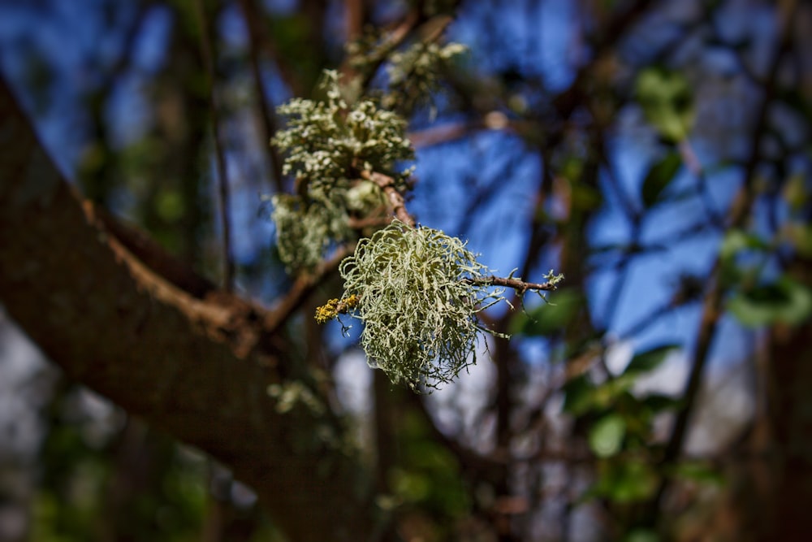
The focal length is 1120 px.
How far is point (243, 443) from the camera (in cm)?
45.7
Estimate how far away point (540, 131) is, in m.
0.689
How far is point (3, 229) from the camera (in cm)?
41.0
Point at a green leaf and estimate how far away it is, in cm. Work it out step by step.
Pixel: (666, 101)
Opposite edges: (650, 67), (683, 139)
Size in pixels = √((683 − 650)² + (139 − 67)²) = 79 px
Actual size ≈ 4.7 cm
Distance = focal length × actual size / size in pixels = 1120 × 4.7 / 79 = 66.6 cm
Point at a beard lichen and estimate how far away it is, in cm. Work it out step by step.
Pixel: (333, 171)
Opposite edges: (291, 271), (365, 99)
Size in pixels = √((365 − 291)² + (271 − 99)²) = 187 px
Actual size ≈ 6.1 cm
Distance = focal length × actual size / size in pixels = 1120 × 6.1 / 187 = 36.5 cm
